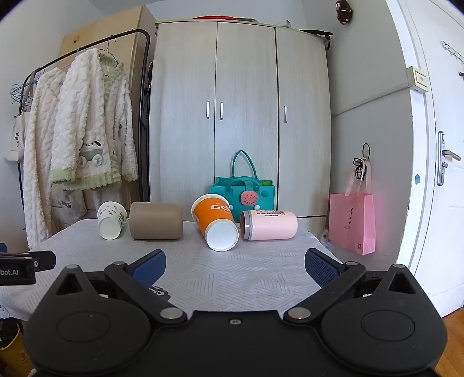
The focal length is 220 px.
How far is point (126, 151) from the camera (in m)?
0.968
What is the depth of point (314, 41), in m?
1.024
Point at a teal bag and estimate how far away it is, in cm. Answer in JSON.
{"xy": [245, 192], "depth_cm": 93.4}
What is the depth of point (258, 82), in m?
1.050
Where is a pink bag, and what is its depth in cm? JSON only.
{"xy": [351, 219], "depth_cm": 89.2}
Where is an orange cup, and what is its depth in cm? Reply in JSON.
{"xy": [211, 214], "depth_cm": 39.8}
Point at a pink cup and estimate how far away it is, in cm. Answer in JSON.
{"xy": [258, 225], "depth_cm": 41.0}
